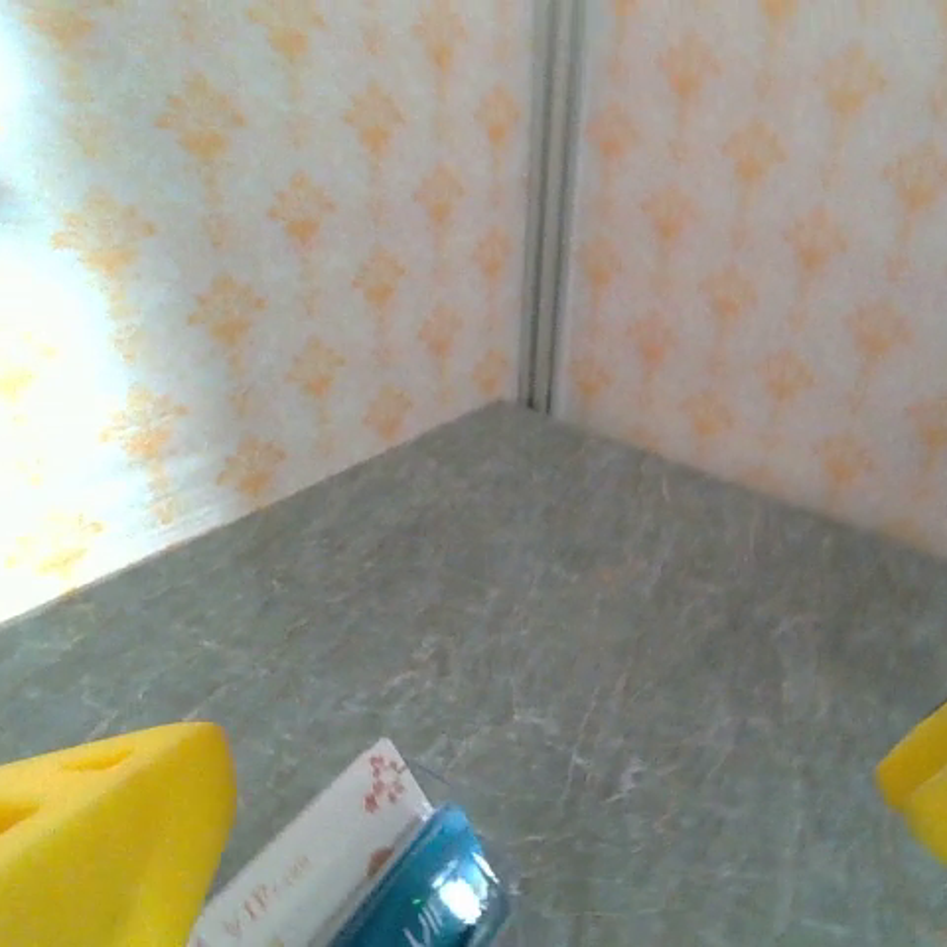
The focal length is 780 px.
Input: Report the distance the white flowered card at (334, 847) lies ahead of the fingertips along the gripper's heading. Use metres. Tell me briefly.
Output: It's 0.109 m.
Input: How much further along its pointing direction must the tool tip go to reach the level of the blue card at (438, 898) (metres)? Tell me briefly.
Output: About 0.109 m, forward only.
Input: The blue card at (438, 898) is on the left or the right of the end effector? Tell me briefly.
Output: Hmm, left.
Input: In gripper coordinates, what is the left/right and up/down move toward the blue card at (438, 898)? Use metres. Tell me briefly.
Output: It's 0.056 m left and 0.180 m down.
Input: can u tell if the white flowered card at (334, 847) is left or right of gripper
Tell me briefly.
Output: I'm going with left.
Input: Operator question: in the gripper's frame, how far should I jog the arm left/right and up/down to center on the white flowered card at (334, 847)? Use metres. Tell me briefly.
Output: It's 0.089 m left and 0.154 m down.
